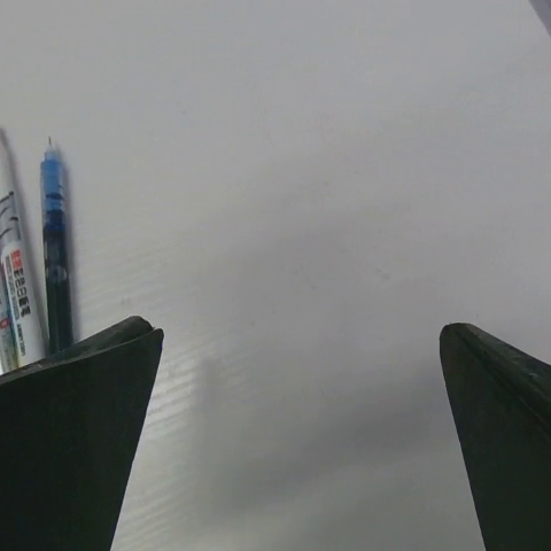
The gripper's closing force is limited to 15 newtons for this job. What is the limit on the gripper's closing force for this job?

The closing force is limited to 15 newtons.

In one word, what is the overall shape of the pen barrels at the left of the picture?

Cylindrical

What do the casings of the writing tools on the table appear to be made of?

Plastic

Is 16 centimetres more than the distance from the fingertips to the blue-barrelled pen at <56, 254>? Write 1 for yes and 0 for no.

1

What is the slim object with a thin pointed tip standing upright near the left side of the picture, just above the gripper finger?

It is a pen with a fine needle-like tip.

